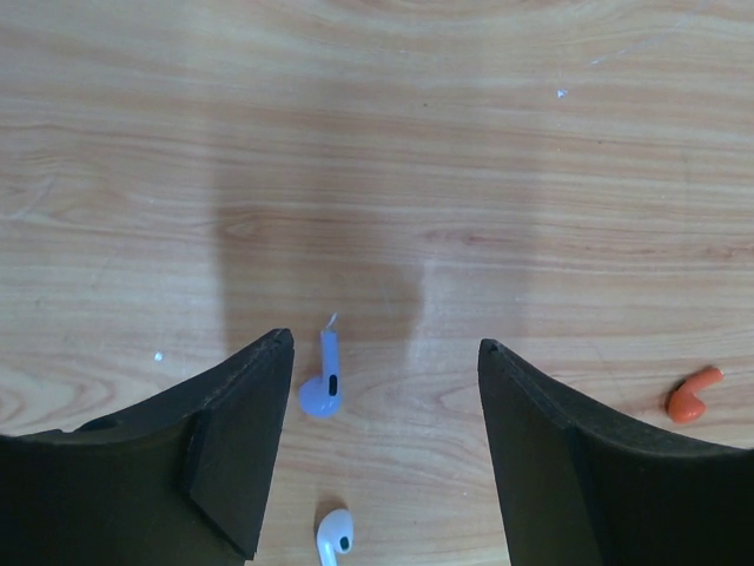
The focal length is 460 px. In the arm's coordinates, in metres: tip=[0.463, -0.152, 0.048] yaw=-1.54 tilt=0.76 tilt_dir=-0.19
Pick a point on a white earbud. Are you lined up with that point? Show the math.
White earbud: pixel (336, 527)
Spot straight below the gripper: (366, 323)
Error right in the picture ≈ -0.013 m
Error up in the picture ≈ -0.082 m
Picture right, in the arm's axes = (cos(yaw), sin(yaw)) = (cos(-1.54), sin(-1.54)) = (0.031, -1.000)
Picture up, in the arm's axes = (-sin(yaw), cos(yaw)) = (1.000, 0.031)
Move = error right · picture right + error up · picture up = -0.013 · (0.031, -1.000) + (-0.082) · (1.000, 0.031) = (-0.082, 0.010) m
Target = tip + move = (0.463, -0.152) + (-0.082, 0.010) = (0.381, -0.142) m
Length of the move = √((-0.082)² + 0.010²) = 0.083 m
Lined up (within 0.02 m)? 0.083 ≥ 0.02, so no
